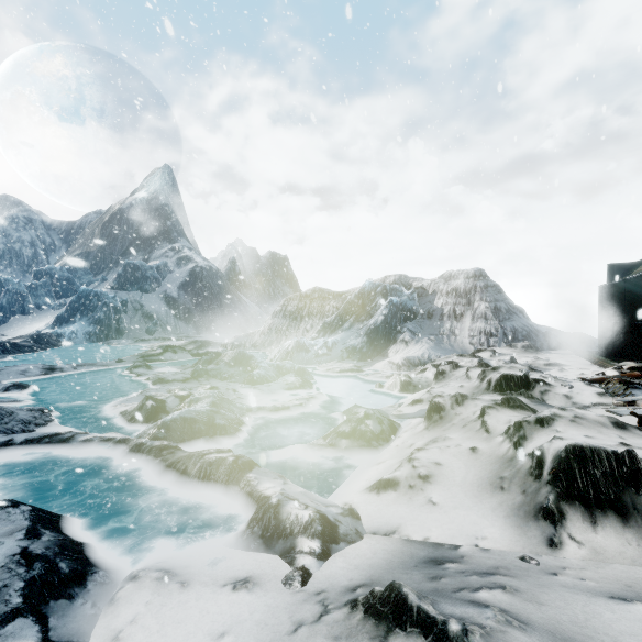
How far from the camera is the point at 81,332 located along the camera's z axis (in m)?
35.1

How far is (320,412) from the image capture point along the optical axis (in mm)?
9550

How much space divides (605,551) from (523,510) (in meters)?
0.66

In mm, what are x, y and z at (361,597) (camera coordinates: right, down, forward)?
(265, 1855, 2378)

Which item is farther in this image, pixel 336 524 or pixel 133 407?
pixel 133 407

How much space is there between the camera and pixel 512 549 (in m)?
3.37

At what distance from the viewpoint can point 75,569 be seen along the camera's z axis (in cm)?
324

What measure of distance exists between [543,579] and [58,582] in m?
4.05

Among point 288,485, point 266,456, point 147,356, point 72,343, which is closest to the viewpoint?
point 288,485

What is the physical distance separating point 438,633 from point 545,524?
231cm

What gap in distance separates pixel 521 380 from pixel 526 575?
6054mm

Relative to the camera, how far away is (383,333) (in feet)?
67.9

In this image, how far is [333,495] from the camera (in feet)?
16.7

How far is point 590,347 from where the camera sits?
757 inches

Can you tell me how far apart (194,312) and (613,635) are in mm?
47498

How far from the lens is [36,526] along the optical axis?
3.72m

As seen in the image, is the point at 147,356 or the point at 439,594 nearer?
the point at 439,594

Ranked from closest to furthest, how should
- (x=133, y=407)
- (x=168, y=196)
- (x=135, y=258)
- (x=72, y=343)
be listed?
(x=133, y=407) → (x=72, y=343) → (x=135, y=258) → (x=168, y=196)

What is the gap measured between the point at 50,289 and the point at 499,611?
196 feet

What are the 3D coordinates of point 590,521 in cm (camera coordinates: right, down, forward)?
(249, 186, 336)

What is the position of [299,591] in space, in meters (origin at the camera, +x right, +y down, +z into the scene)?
(-0.18, 2.25, 2.93)

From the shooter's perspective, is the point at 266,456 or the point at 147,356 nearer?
the point at 266,456

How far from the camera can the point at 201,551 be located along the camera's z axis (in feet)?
12.7
